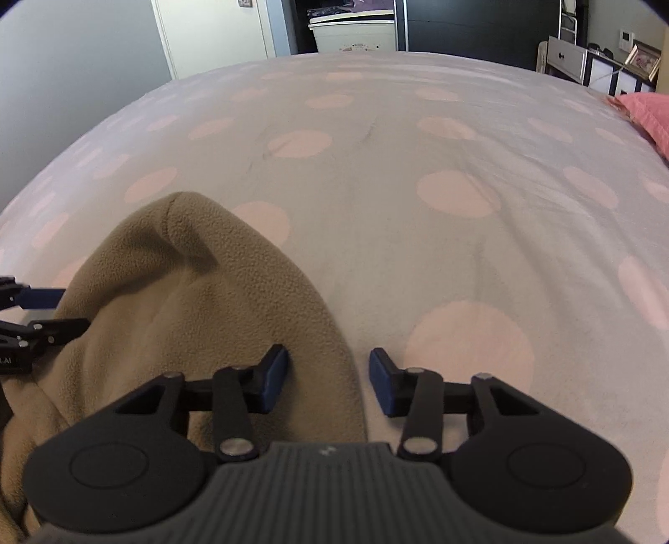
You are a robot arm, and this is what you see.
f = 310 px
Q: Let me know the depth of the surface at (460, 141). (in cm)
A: 28.3 centimeters
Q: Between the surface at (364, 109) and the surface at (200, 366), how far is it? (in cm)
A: 36.1 centimeters
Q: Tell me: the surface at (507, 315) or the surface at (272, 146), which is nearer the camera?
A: the surface at (507, 315)
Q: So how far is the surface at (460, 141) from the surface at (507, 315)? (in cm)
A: 21.6 centimeters
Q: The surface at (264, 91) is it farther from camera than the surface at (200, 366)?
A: yep
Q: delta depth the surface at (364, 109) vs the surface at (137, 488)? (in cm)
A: 31.2 centimeters
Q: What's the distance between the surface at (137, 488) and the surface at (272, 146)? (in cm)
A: 32.3 centimeters
